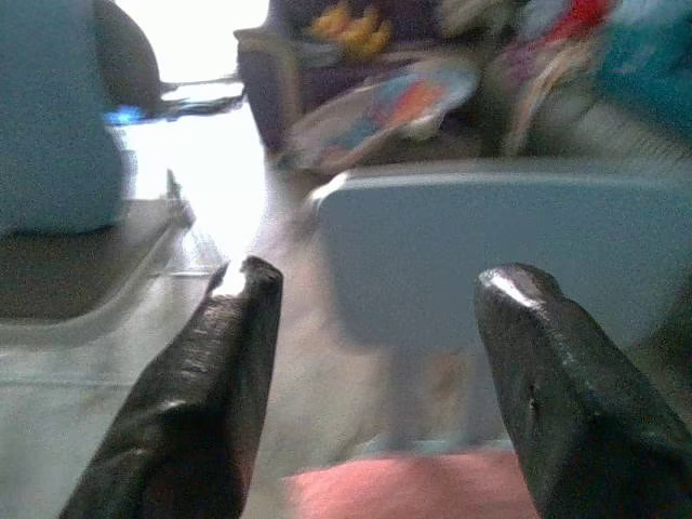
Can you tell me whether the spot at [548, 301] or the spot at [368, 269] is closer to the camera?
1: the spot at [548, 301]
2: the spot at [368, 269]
1
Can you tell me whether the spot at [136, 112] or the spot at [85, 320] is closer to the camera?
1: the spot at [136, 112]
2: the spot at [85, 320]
2
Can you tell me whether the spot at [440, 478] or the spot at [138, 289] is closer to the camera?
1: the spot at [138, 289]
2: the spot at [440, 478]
2
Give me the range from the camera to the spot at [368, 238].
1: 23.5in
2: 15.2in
2
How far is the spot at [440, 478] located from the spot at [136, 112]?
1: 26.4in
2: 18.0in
1
